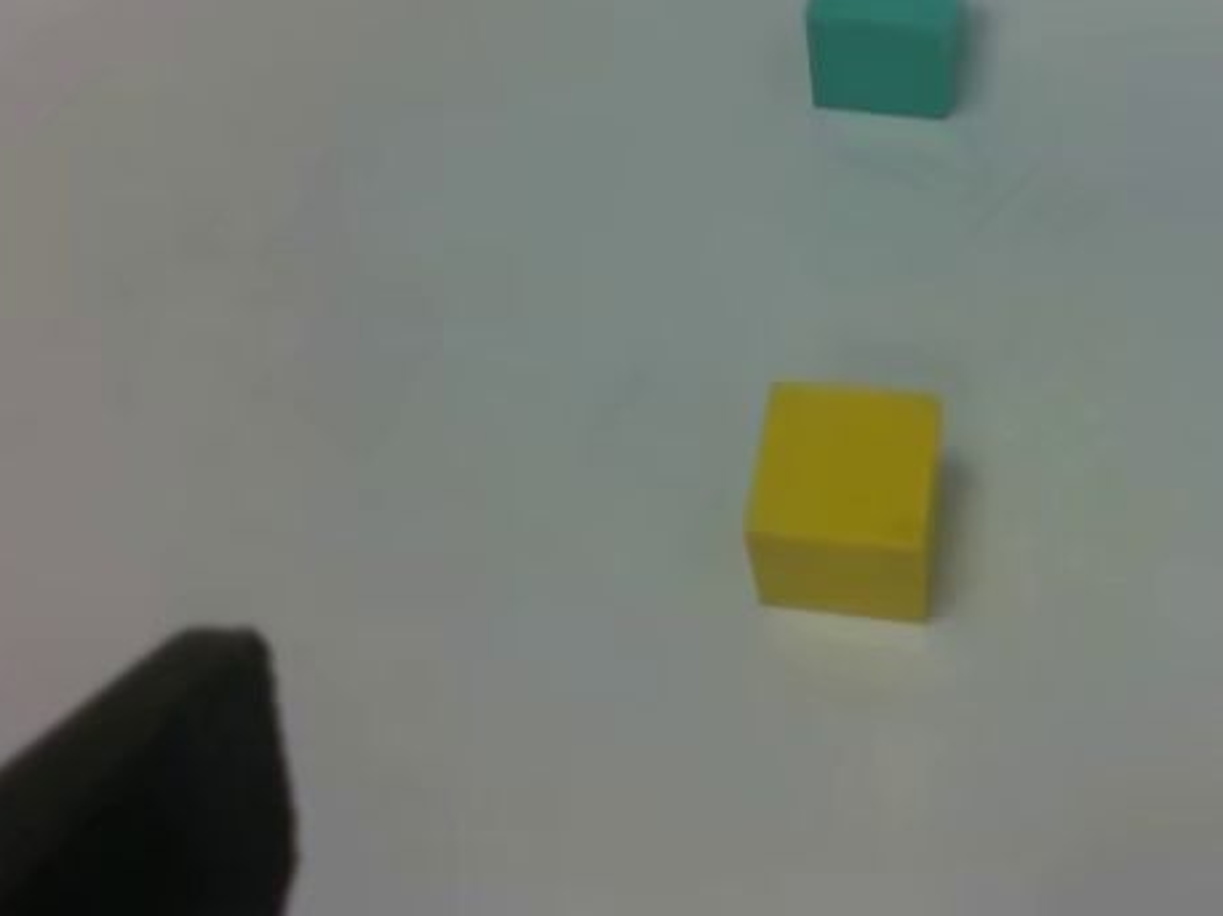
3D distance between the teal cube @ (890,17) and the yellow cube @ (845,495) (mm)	140
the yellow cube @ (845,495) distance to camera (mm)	320
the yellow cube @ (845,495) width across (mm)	37
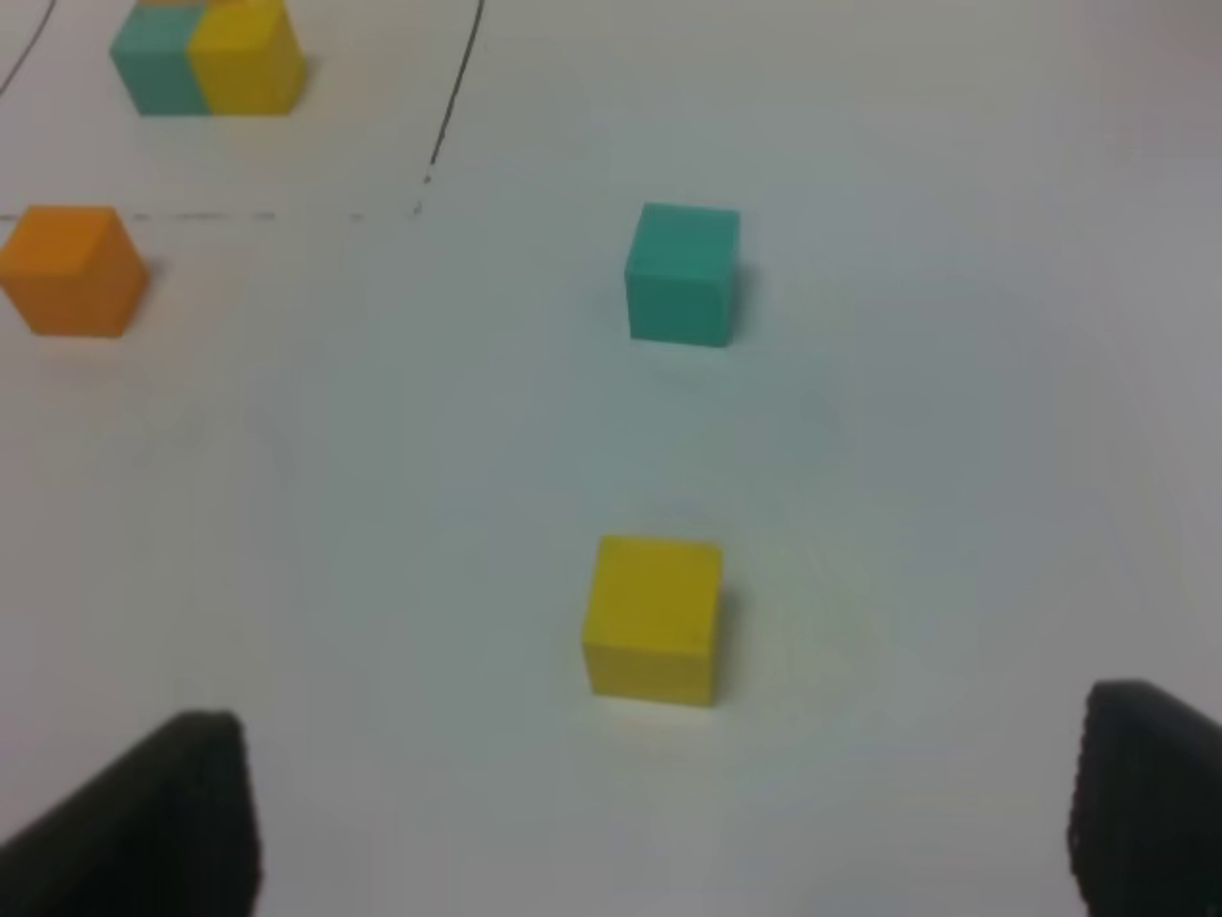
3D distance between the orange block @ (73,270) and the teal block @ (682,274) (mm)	228
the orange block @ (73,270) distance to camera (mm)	434
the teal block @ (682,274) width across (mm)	39
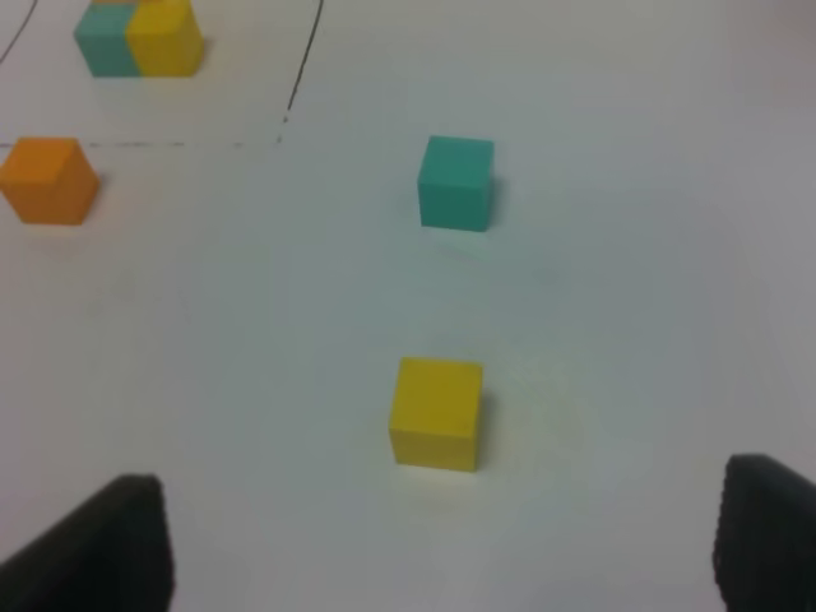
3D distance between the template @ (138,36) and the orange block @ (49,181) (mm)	132
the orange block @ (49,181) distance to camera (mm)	434
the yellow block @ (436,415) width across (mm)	37
